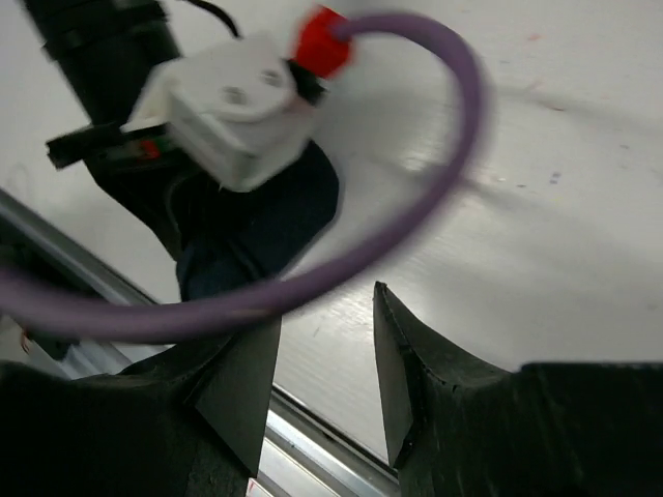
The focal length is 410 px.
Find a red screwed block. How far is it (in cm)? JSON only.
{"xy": [321, 54], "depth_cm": 15.0}
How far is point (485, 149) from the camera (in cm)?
22.4
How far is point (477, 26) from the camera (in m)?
0.232
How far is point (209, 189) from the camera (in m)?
0.245
